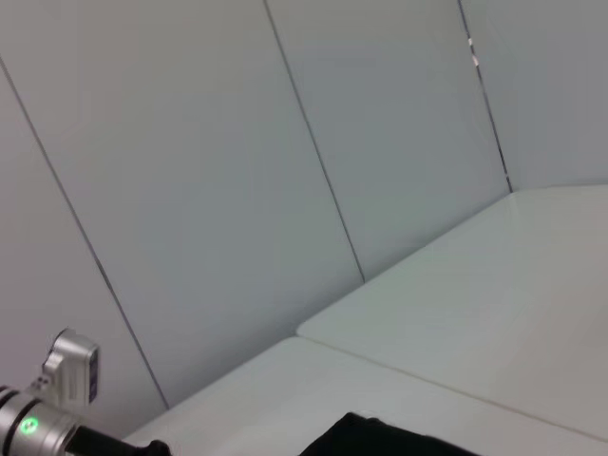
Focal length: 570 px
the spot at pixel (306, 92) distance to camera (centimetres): 95
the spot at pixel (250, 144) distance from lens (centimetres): 91
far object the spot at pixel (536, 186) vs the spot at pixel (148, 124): spot at pixel (536, 186)
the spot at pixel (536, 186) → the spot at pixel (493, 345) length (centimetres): 56
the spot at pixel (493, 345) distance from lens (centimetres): 67
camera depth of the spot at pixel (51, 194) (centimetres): 79
